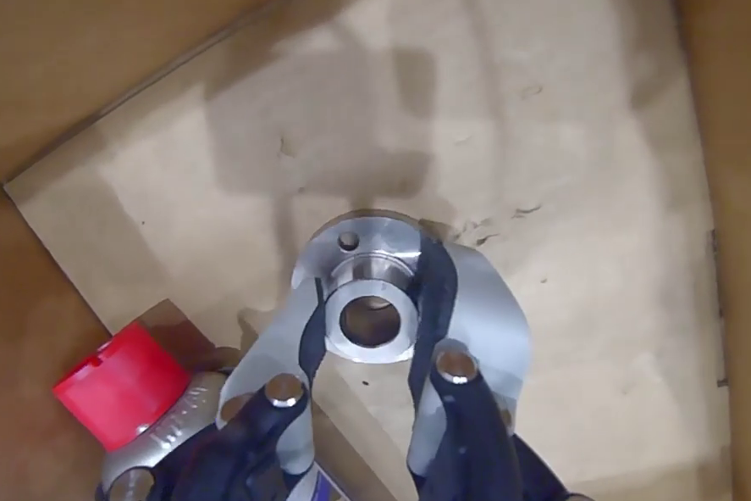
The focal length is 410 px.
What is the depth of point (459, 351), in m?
0.089
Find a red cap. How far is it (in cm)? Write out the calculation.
Pixel: (132, 381)
Edge pixels: (94, 354), (155, 420)
Apparent size = √((155 - 94)² + (420 - 354)²) = 90 px
Physical size ≈ 2.7 cm
Distance from the camera = focal length · physical size / apparent size = 410 · 2.7 / 90 = 12.3 cm
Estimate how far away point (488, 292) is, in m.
0.099
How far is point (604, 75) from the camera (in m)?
0.103
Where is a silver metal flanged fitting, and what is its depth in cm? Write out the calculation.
Pixel: (365, 257)
Edge pixels: (353, 360), (358, 213)
Apparent size = √((358 - 353)² + (360 - 213)²) = 147 px
Physical size ≈ 4.5 cm
Distance from the camera = focal length · physical size / apparent size = 410 · 4.5 / 147 = 12.6 cm
